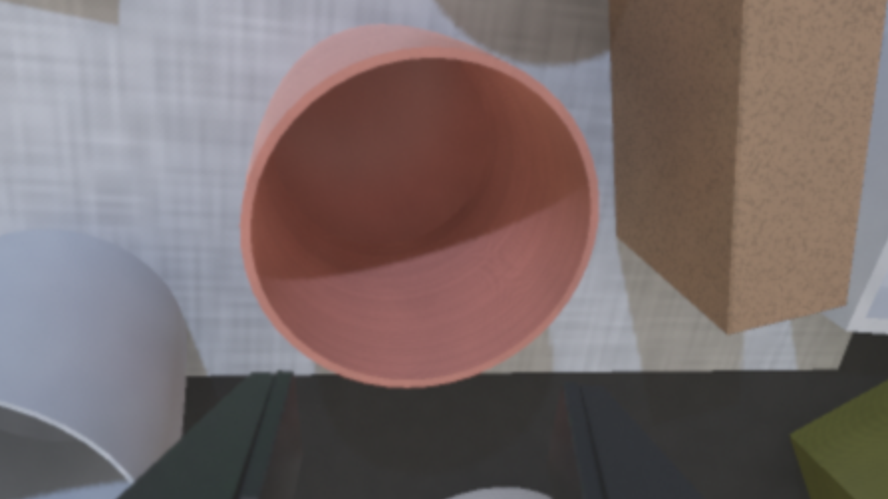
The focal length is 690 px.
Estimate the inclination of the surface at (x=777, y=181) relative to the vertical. about 90 degrees
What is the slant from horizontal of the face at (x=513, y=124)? about 86 degrees
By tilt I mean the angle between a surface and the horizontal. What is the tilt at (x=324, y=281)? about 87 degrees
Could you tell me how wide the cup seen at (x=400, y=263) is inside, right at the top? about 3.0 inches
